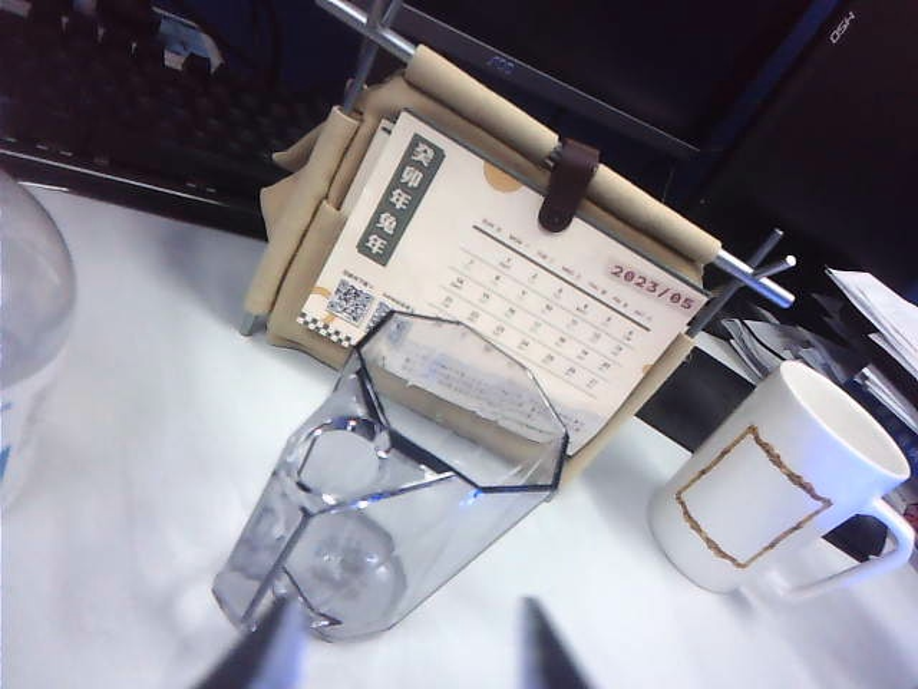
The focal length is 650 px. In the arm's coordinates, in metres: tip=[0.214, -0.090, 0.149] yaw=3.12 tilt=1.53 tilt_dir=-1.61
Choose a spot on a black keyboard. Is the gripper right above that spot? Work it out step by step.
Black keyboard: at (128, 128)
Where the gripper would land: below the image
Offset right in the image ≈ -0.162 m
Offset up in the image ≈ 0.309 m
Image right, in the arm's axes = (cos(yaw), sin(yaw)) = (cos(3.12), sin(3.12)) = (-1.000, 0.022)
Image up, in the arm's axes = (-sin(yaw), cos(yaw)) = (-0.022, -1.000)
Move = offset right × image right + offset up × image up = -0.162 × (-1.000, 0.022) + 0.309 × (-0.022, -1.000) = (0.155, -0.313) m
Goal = tip + move = (0.214, -0.090) + (0.155, -0.313) = (0.369, -0.403) m
Length of the move = √(0.155² + (-0.313)²) = 0.349 m
Lined up (within 0.02 m)? 0.349 ≥ 0.02, so no
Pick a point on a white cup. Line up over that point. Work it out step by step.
White cup: at (762, 490)
Where the gripper would land: below the image
Offset right in the image ≈ 0.220 m
Offset up in the image ≈ 0.199 m
Image right, in the arm's axes = (cos(yaw), sin(yaw)) = (cos(3.12), sin(3.12)) = (-1.000, 0.022)
Image up, in the arm's axes = (-sin(yaw), cos(yaw)) = (-0.022, -1.000)
Move = offset right × image right + offset up × image up = 0.220 × (-1.000, 0.022) + 0.199 × (-0.022, -1.000) = (-0.224, -0.194) m
Goal = tip + move = (0.214, -0.090) + (-0.224, -0.194) = (-0.010, -0.284) m
Length of the move = √((-0.224)² + (-0.194)²) = 0.296 m
Already lined up (within 0.02 m)? 0.296 ≥ 0.02, so no
